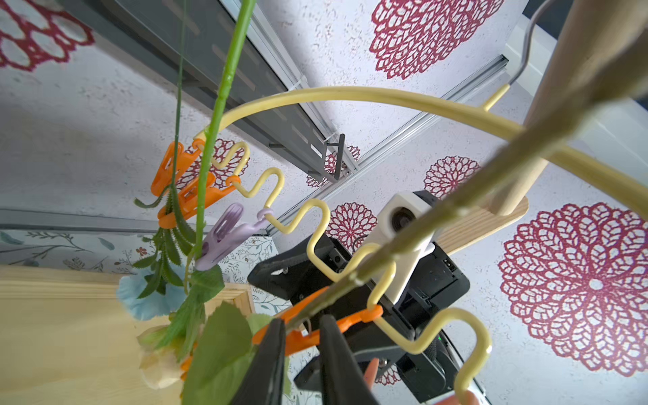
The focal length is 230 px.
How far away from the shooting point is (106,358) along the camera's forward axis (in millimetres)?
309

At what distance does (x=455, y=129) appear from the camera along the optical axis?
2.405ft

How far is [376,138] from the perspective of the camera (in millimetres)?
742

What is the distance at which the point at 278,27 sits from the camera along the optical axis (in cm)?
30.5

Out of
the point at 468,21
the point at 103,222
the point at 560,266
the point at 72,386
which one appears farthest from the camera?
the point at 560,266

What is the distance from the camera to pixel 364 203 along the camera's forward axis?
82.3 centimetres

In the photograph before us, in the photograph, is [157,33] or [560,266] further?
[560,266]

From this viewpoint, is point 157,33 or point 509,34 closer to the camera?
point 157,33

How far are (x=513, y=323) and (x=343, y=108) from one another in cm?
69.8

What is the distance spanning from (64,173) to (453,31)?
74.5 centimetres

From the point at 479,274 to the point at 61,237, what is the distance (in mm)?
935

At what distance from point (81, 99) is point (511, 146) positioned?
0.39 meters

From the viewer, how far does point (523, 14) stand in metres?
0.58

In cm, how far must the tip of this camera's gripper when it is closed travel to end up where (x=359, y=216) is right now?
75.3

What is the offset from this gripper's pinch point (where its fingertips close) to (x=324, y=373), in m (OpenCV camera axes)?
(0.005, -0.001, -0.026)

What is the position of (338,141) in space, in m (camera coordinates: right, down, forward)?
(0.073, -0.136, 0.554)

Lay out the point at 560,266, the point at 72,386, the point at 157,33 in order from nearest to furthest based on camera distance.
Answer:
the point at 157,33 < the point at 72,386 < the point at 560,266

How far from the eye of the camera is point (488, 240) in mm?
653

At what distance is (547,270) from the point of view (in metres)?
0.59

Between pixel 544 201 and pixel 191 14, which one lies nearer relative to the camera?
pixel 191 14

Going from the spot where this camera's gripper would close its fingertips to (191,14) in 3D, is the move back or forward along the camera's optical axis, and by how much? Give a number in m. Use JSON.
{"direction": "forward", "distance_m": 0.090}

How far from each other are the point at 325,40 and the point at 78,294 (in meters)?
0.50

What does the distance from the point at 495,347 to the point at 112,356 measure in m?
0.86

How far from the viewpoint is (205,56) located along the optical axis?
7.87 inches

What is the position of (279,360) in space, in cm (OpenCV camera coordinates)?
(-0.9, 4.7, 7.2)

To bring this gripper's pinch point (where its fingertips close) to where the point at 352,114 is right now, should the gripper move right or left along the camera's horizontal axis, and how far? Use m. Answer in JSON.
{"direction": "right", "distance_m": 0.110}

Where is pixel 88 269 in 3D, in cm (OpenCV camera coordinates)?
(-34.1, 10.0, 35.2)
